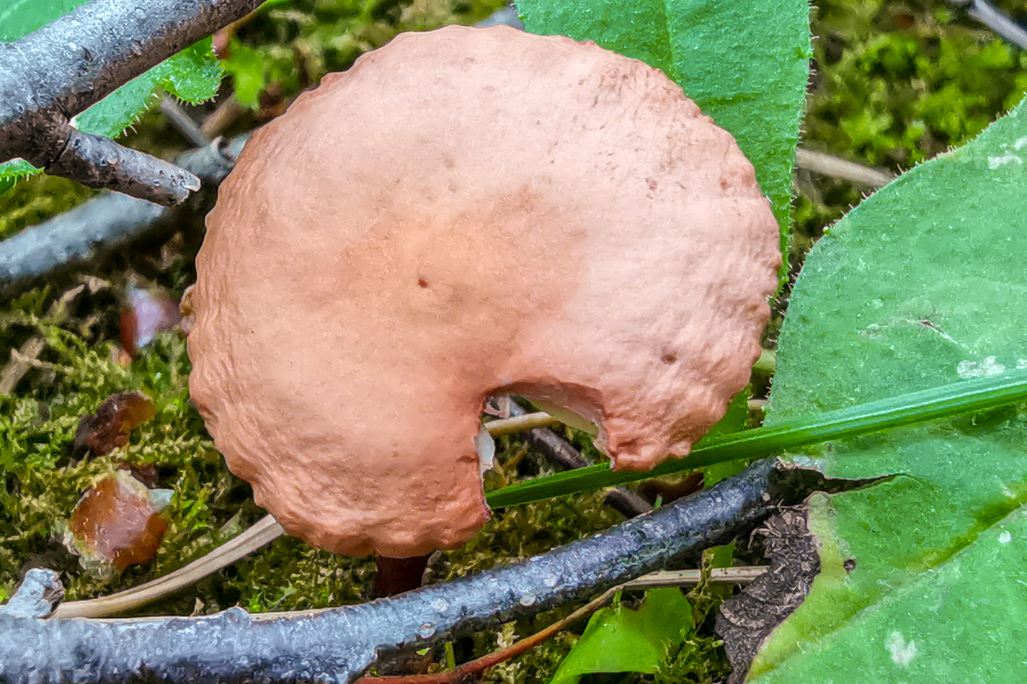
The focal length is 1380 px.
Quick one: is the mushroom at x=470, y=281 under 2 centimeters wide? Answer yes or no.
no
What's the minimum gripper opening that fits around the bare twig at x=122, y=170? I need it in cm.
0.3 centimeters
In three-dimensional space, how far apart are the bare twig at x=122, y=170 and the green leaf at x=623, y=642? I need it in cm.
5.6 centimeters
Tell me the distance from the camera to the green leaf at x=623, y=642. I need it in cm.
11.3 centimeters
